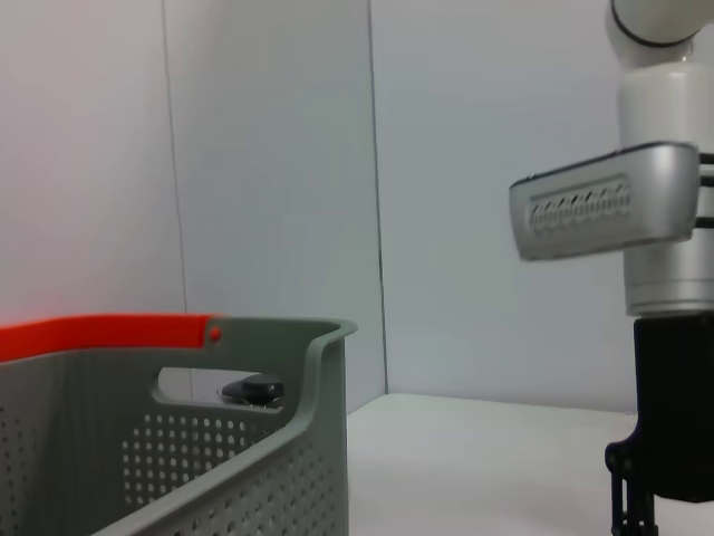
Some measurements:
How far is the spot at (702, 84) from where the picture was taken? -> 15.3 inches
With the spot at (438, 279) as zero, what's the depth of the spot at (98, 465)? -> -16.1 inches
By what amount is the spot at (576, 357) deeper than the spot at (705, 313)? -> 18.4 inches
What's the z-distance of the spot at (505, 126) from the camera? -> 33.1 inches
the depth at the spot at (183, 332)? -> 18.8 inches
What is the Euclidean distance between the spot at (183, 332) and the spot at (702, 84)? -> 14.2 inches
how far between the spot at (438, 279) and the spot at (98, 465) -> 20.6 inches
